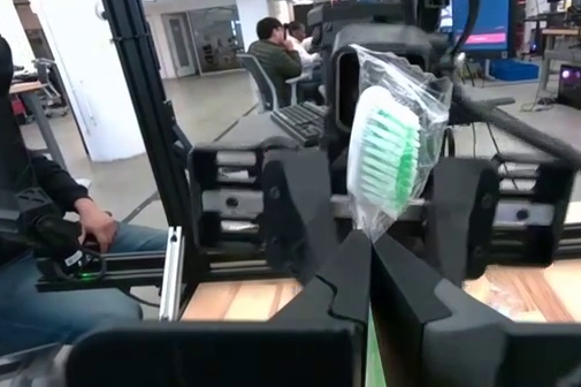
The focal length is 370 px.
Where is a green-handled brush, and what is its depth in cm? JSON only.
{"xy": [384, 133], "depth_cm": 11.7}
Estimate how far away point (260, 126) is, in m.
1.201
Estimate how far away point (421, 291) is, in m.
0.068
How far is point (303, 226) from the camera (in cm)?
14.7
